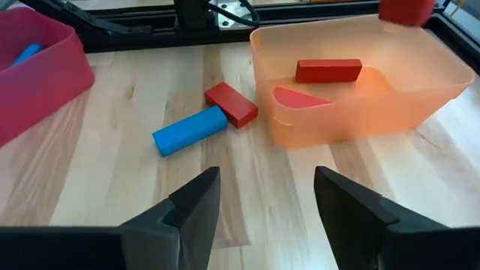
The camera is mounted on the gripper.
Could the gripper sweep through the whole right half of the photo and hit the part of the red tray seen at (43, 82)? no
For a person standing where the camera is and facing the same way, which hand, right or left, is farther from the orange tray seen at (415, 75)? left
